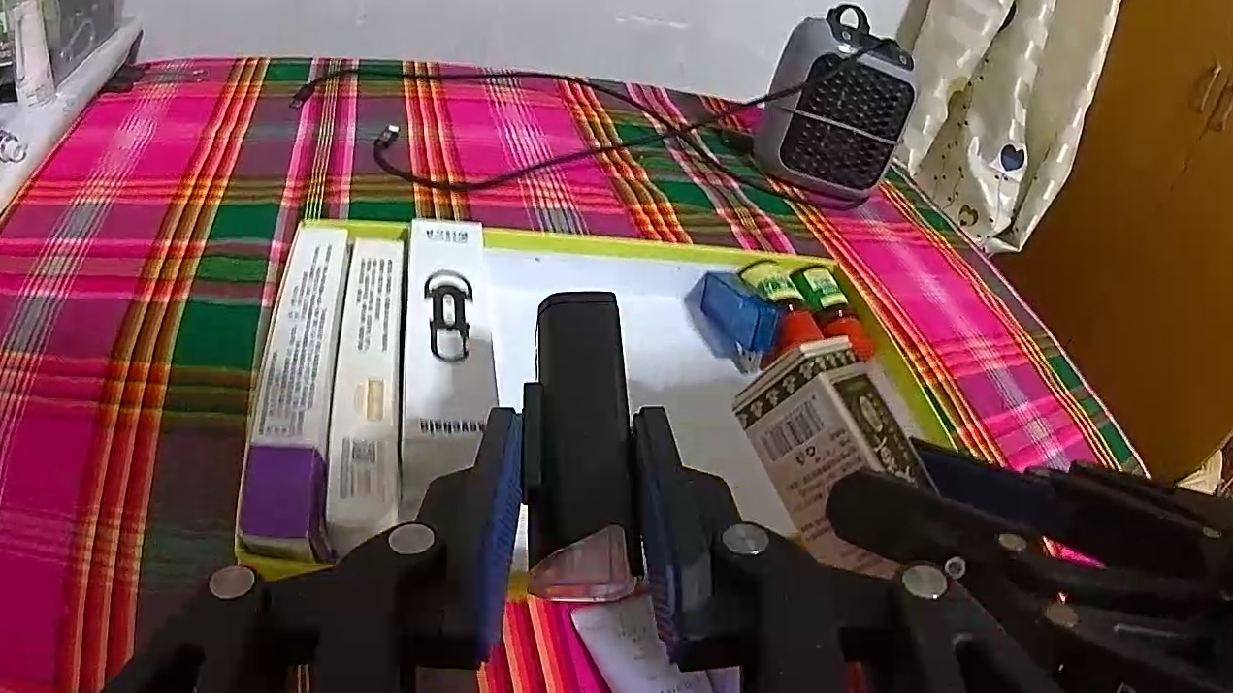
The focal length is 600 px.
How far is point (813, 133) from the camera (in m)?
0.412
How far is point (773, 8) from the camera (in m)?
0.721
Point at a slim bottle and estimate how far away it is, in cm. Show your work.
Position in the image: (580, 384)
Endpoints: (535, 448), (629, 444)
Apparent size = √((629 - 535)² + (448 - 444)²) = 94 px
Real size ≈ 1.9 cm
Depth = focal length · real size / apparent size = 600 · 1.9 / 94 = 12.1 cm
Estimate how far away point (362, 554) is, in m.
0.078
